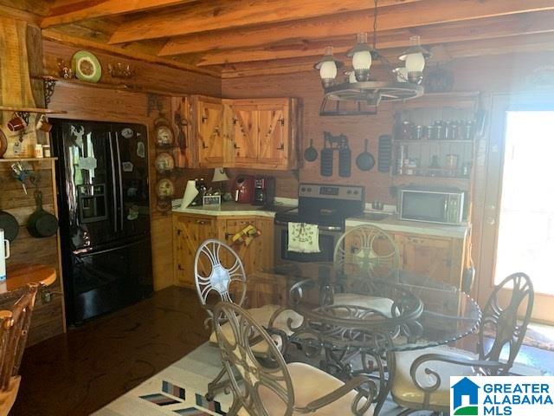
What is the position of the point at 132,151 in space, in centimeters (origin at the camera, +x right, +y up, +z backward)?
(-133, 52, -396)

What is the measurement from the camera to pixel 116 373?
293 centimetres

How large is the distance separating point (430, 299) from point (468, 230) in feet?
4.84

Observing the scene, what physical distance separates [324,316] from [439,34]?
8.32 ft

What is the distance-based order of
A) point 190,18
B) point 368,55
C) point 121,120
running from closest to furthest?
point 368,55
point 190,18
point 121,120

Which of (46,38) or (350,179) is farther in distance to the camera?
(350,179)

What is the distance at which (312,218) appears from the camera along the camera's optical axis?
13.6 feet

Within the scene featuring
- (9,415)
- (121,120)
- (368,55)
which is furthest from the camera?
(121,120)

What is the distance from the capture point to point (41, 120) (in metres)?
3.19

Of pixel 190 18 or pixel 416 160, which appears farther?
pixel 416 160

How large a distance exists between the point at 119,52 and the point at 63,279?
204cm

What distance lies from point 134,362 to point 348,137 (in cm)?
292

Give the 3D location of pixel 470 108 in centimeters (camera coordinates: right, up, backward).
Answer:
(167, 86, -372)

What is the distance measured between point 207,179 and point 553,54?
3592mm

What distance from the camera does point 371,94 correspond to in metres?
2.21

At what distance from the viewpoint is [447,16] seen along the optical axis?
9.11 feet

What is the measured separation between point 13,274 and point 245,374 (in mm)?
1644

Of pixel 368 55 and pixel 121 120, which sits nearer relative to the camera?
pixel 368 55

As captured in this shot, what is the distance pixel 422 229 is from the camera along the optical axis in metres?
3.66

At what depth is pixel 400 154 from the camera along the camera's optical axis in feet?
13.3

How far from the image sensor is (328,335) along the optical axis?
81.8 inches

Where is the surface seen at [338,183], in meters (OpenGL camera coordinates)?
(0.66, 0.27, -4.63)

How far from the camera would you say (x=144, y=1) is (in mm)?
2615
